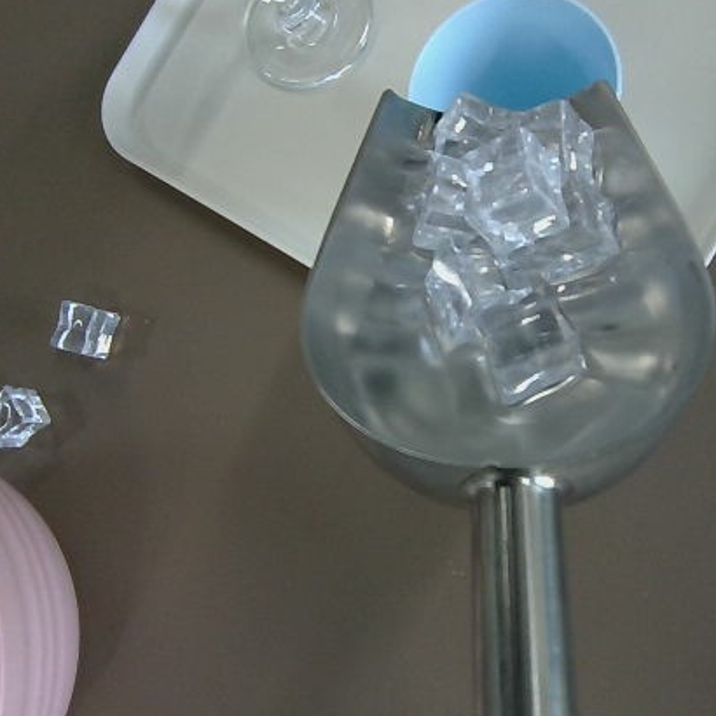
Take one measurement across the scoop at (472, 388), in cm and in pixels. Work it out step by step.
Real size ≈ 6.9 cm
Endpoints: (303, 329), (649, 451)
Apparent size = √((649 − 303)² + (451 − 329)²) = 367 px
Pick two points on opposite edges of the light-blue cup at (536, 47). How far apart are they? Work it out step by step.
Real size ≈ 6.9 cm
Endpoints: (422, 50), (616, 46)
Apparent size = √((616 − 422)² + (50 − 46)²) = 194 px
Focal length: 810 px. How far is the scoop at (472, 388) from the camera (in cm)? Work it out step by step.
Depth = focal length × real size / apparent size = 810 × 6.9 / 367 = 15.2 cm
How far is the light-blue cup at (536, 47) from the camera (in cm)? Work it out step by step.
Depth = focal length × real size / apparent size = 810 × 6.9 / 194 = 28.8 cm
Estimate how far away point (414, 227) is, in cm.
16.4
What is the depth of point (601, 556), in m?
0.334
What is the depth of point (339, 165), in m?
0.389
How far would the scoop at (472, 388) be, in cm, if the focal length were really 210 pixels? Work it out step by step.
Depth = focal length × real size / apparent size = 210 × 6.9 / 367 = 3.9 cm
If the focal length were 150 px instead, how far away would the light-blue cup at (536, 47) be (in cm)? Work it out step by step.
Depth = focal length × real size / apparent size = 150 × 6.9 / 194 = 5.3 cm
